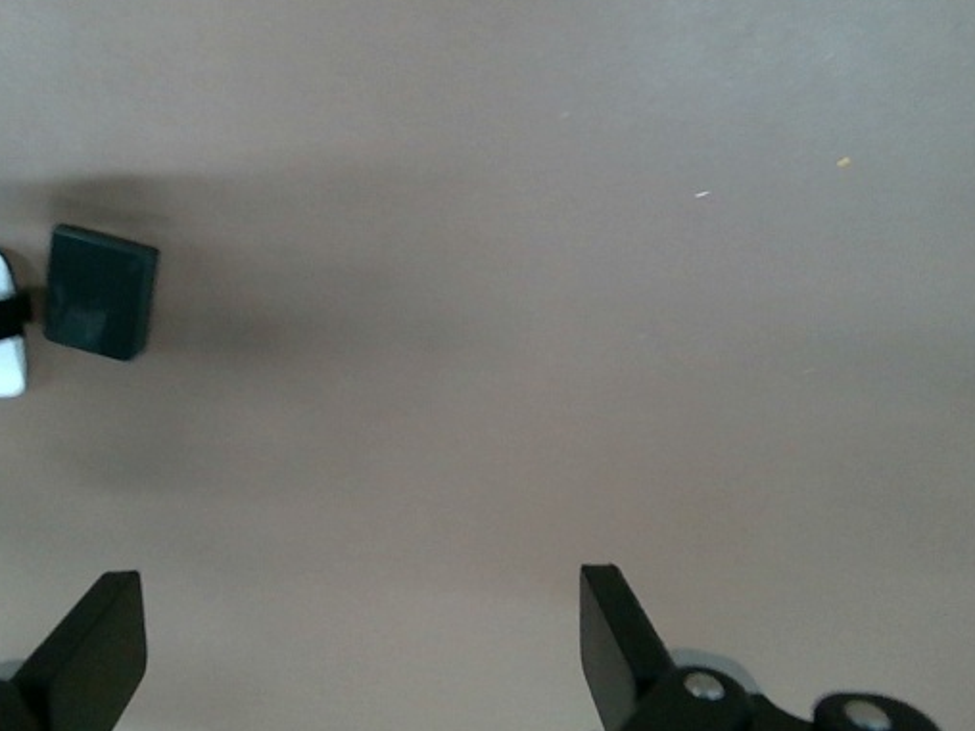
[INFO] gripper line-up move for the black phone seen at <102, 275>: Left 195 mm and up 45 mm
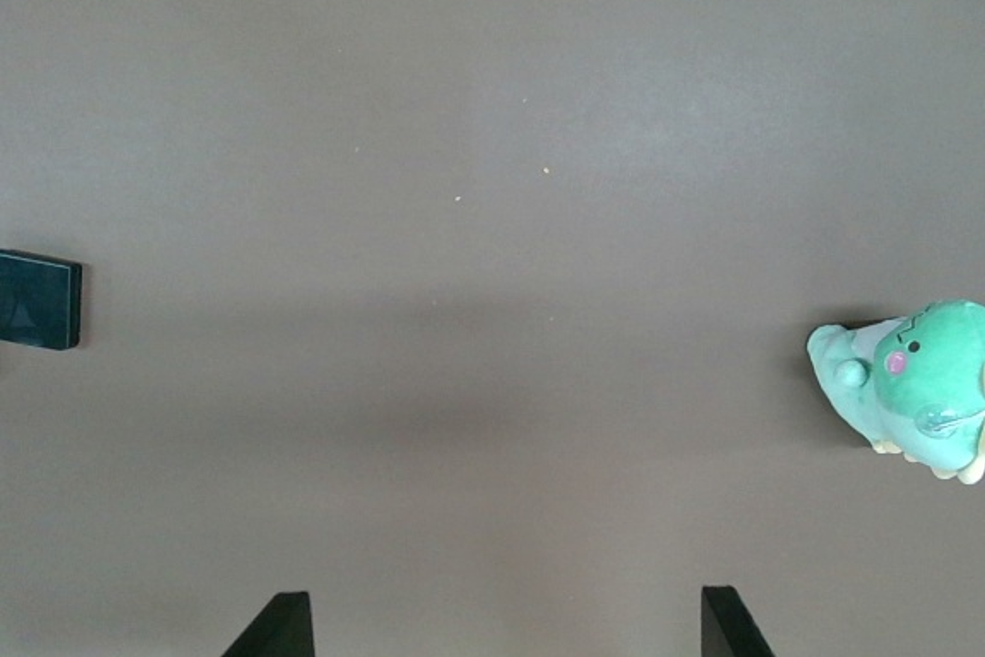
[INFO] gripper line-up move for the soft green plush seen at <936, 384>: Right 281 mm and up 9 mm
